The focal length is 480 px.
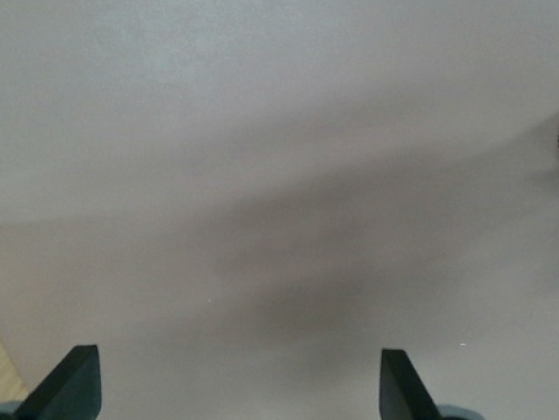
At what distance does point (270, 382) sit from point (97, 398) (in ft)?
1.491

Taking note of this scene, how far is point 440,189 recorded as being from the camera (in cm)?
54.2

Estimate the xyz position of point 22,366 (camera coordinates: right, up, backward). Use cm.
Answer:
(-31.0, -18.8, -57.9)

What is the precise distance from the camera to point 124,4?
1.526 feet

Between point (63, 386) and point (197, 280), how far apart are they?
1.437 feet

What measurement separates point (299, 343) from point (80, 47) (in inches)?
16.42

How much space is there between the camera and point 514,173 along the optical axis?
1.777 ft

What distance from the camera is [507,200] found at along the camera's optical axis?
21.70 inches

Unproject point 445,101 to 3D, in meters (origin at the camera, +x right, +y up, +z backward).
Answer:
(0.180, 0.118, -0.512)

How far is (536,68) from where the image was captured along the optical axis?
1.663 feet

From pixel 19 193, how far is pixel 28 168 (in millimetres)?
32

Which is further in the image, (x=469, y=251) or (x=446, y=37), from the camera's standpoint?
(x=469, y=251)

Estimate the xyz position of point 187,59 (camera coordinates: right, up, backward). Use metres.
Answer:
(-0.095, 0.156, -0.485)

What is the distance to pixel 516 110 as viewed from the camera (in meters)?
0.519

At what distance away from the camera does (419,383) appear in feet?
0.431

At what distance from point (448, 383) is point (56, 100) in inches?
22.80

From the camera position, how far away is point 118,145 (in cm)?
50.8

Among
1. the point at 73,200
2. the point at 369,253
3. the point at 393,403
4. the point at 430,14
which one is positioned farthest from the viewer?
the point at 369,253

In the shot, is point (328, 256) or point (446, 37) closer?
point (446, 37)

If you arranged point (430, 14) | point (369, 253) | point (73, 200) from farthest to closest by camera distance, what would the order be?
1. point (369, 253)
2. point (73, 200)
3. point (430, 14)

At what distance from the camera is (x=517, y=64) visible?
504 millimetres

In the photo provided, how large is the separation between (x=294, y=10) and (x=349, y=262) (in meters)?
0.287
